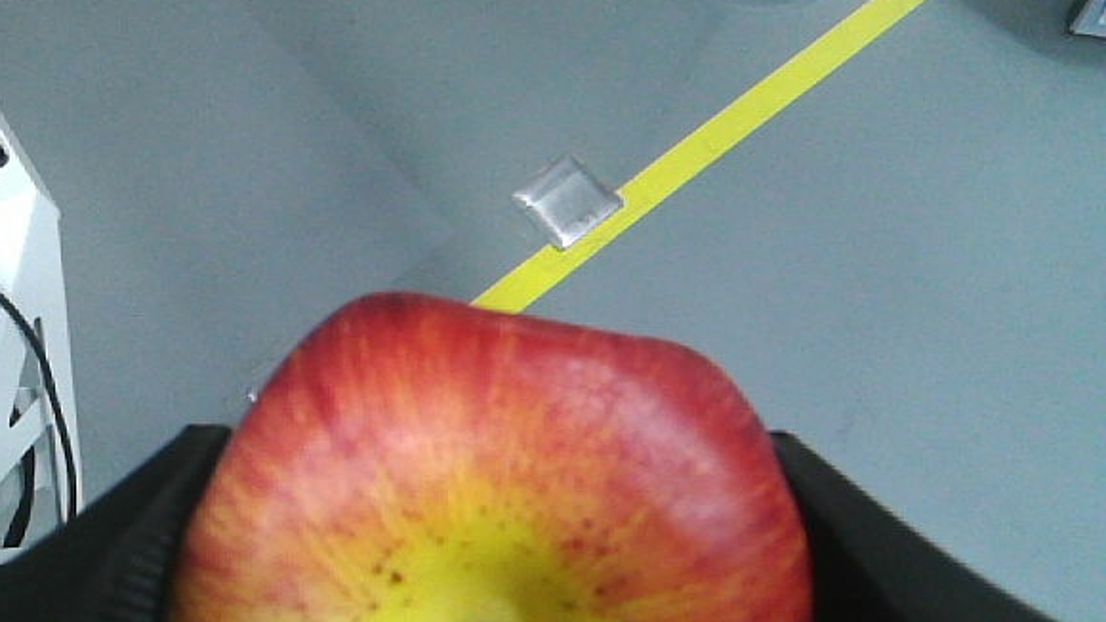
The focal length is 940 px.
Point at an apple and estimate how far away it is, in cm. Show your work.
Position in the image: (481, 529)
Edge pixels: (191, 520), (799, 520)
Span in pixels = 799 - 191 = 608 px
Physical span ≈ 6.2 cm
Distance from the camera = focal length × physical span / span in pixels = 940 × 6.2 / 608 = 9.6 cm
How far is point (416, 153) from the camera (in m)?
1.382
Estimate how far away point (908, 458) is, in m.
1.100
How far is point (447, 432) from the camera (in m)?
0.097
